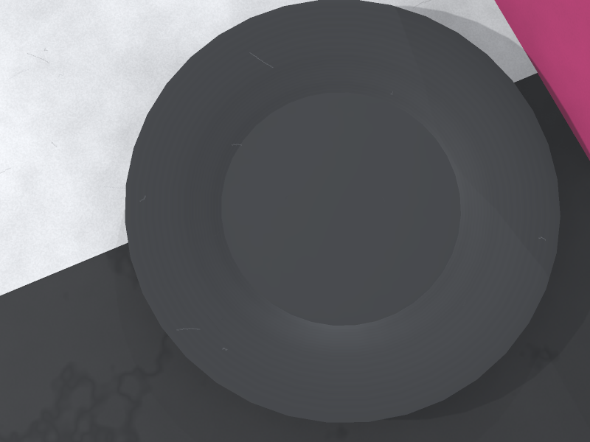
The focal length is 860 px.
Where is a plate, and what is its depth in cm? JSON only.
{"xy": [342, 211], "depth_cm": 36.8}
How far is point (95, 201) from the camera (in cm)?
37.2
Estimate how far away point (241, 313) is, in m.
0.354
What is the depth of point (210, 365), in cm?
34.4
